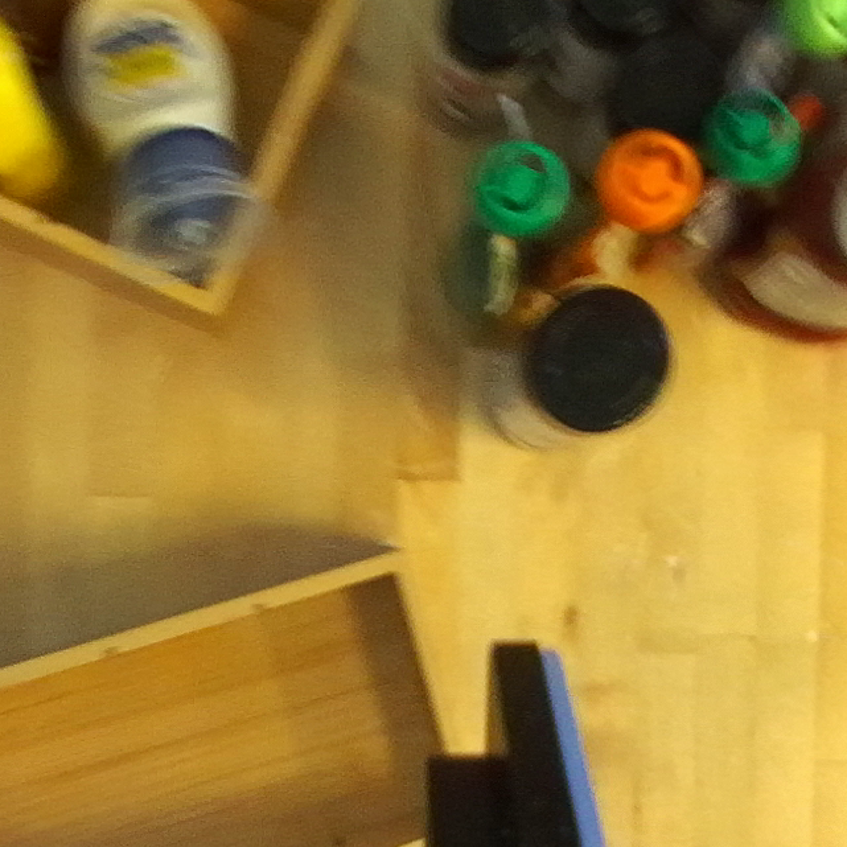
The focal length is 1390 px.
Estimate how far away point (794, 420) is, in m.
0.643
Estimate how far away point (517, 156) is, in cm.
47.9
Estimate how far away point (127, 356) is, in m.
0.631
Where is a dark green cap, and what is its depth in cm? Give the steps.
Position in the image: (523, 183)
Opposite edges: (473, 189), (570, 189)
Span in the image = 570 - 473 = 97 px
Actual span ~ 3.3 cm
Distance = focal length * actual span / span in the image = 1390 * 3.3 / 97 = 47.3 cm
